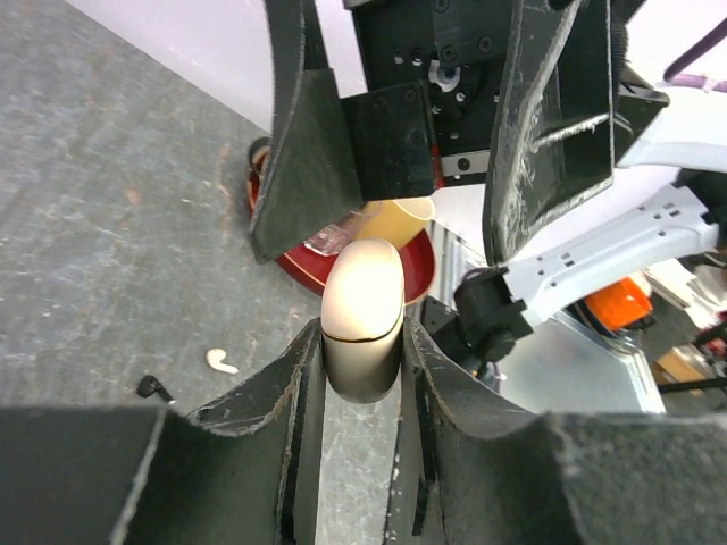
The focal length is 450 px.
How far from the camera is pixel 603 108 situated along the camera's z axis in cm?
15.1

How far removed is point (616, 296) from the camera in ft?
2.641

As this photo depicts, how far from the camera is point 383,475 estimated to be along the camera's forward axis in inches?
17.23

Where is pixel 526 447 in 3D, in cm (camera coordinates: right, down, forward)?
(1.4, 1.6, 4.1)

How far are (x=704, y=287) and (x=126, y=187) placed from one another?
1.616m

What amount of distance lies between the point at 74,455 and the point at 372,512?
430 millimetres

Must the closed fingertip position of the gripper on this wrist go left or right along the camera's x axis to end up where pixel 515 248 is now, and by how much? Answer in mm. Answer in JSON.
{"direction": "right", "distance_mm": 41}

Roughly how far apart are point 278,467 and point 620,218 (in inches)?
19.05

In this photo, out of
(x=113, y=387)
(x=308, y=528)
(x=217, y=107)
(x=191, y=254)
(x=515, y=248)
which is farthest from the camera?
(x=217, y=107)

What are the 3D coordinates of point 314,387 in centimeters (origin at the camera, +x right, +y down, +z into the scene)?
(-1.3, 2.6, 10.1)

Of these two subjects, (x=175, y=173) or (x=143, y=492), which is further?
(x=175, y=173)

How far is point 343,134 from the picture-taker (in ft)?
0.673

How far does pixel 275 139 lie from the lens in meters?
0.174

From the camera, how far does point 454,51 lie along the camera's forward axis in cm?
17.3

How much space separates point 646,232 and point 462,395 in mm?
429

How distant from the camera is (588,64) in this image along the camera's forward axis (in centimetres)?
14.8

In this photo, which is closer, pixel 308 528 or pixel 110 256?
pixel 308 528

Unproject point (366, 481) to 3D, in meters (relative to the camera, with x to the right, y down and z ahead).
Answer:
(-0.004, 0.199, 0.424)

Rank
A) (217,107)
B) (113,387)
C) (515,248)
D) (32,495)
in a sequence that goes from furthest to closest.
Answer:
(217,107) → (113,387) → (515,248) → (32,495)

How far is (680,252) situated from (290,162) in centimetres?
41.4

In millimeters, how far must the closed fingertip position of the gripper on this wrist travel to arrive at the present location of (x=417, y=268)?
539

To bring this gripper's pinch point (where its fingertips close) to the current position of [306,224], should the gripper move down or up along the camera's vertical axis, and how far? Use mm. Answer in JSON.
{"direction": "up", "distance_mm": 39}

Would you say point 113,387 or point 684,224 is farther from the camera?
point 684,224

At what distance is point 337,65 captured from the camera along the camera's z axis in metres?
0.656

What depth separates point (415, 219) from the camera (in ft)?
1.888

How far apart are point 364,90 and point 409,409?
644 mm

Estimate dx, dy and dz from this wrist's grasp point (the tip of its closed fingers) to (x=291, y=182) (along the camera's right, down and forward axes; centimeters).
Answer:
(-2.9, -5.4, 2.4)
